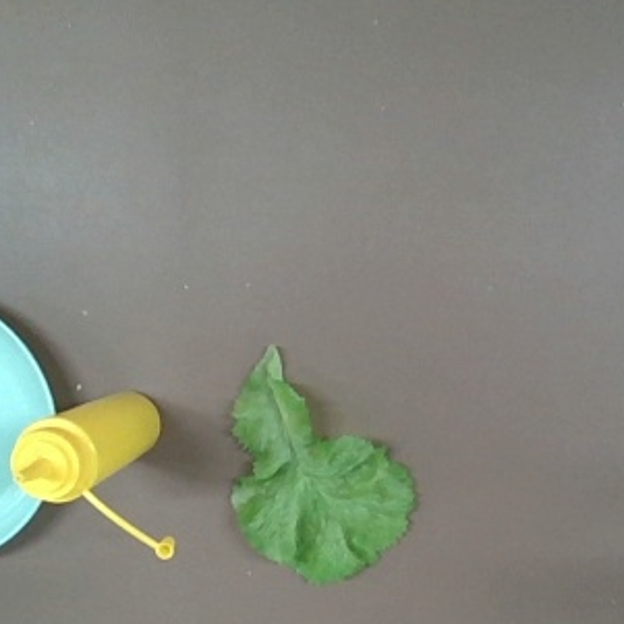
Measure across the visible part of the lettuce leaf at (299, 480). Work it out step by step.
Real size ≈ 14.4 cm
Edges: (232, 418), (380, 554)
Size in pixels = √((380 - 232)² + (554 - 418)²) = 201 px
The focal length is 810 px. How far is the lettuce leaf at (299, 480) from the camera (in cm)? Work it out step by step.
Depth = focal length · real size / size in pixels = 810 · 14.4 / 201 = 58.0 cm
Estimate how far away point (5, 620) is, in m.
0.606
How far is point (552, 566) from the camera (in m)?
0.582
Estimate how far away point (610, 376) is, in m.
0.556
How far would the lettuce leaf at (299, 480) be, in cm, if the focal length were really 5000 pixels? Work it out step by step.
Depth = focal length · real size / size in pixels = 5000 · 14.4 / 201 = 358.2 cm
